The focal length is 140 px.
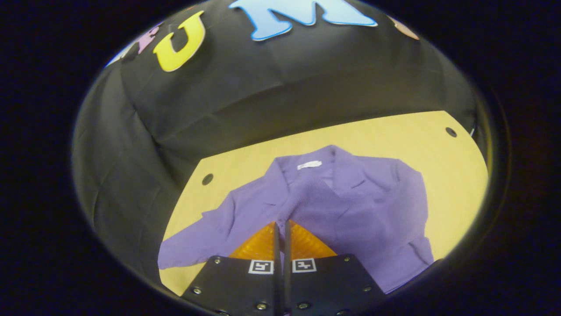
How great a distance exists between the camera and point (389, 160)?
0.234 m

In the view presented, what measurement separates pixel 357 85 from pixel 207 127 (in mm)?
534

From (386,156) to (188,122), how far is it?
2.202ft

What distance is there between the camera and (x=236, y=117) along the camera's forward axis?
0.431 metres

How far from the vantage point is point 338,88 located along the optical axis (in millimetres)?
319

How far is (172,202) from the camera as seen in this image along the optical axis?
0.847 m

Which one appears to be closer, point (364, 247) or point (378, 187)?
point (364, 247)

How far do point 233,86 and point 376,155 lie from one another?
436mm

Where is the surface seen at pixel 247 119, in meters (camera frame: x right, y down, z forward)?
(-0.111, -0.157, 0.433)

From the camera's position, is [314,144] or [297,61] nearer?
[297,61]

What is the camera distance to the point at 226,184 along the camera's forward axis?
0.398 m

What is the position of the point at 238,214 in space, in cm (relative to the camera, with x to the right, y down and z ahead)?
(-9.8, 13.6, 28.9)

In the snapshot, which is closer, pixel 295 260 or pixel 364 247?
pixel 295 260

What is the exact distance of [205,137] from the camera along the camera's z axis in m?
0.506

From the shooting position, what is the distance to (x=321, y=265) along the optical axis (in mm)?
58

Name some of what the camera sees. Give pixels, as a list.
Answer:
- table (438,145)

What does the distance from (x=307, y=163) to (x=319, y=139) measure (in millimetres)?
120

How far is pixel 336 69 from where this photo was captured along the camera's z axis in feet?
0.894
